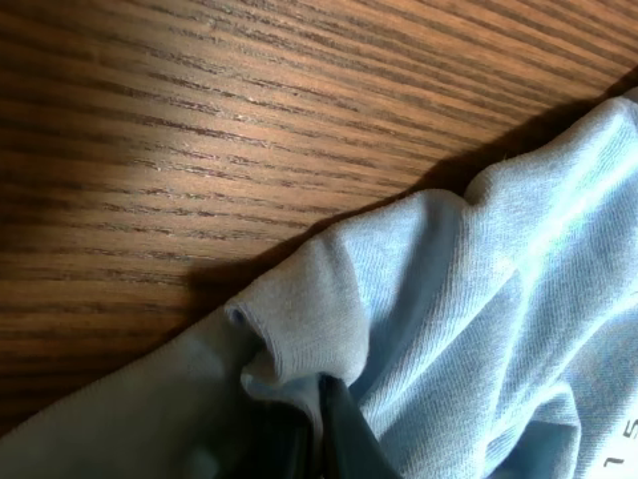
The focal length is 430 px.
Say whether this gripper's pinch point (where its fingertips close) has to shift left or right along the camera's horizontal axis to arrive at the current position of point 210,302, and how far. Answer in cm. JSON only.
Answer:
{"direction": "left", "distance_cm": 2.1}

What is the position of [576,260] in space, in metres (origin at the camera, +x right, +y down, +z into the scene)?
(0.077, 0.006, 0.128)

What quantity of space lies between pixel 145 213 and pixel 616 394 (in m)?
0.16

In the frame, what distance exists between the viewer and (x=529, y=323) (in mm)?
126

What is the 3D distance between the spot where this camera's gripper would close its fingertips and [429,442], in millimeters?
38

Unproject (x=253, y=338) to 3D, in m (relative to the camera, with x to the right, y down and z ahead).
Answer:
(-0.014, 0.021, 0.091)

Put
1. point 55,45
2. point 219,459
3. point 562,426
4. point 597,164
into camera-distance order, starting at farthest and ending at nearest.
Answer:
point 562,426 → point 597,164 → point 219,459 → point 55,45

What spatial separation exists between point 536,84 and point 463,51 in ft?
0.09

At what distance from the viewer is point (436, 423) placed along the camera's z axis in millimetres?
111

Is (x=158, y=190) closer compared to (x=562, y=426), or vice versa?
(x=158, y=190)

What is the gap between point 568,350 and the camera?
0.419 feet

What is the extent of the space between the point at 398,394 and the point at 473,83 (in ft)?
0.25

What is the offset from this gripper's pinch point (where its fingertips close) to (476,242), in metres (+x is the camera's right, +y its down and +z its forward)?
(0.039, -0.033, 0.008)

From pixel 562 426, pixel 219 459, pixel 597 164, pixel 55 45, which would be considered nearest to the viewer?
pixel 55 45

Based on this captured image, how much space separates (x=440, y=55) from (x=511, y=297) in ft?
0.21

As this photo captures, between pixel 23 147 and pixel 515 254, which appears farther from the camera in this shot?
pixel 515 254

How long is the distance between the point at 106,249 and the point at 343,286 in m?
0.05

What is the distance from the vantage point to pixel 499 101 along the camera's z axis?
10.6cm

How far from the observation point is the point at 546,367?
0.13 m

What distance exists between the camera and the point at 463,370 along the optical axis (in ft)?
0.37

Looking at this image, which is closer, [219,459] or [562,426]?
[219,459]

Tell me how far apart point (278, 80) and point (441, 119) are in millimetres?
41

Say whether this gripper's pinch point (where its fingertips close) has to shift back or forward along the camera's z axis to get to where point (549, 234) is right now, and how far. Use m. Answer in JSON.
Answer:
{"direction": "forward", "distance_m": 0.026}

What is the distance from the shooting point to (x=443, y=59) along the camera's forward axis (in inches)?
3.79

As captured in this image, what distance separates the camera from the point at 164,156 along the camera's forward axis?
7.7 centimetres

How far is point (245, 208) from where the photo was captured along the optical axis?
8.6 centimetres

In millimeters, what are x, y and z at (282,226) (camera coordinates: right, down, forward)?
(-8, -3, 91)
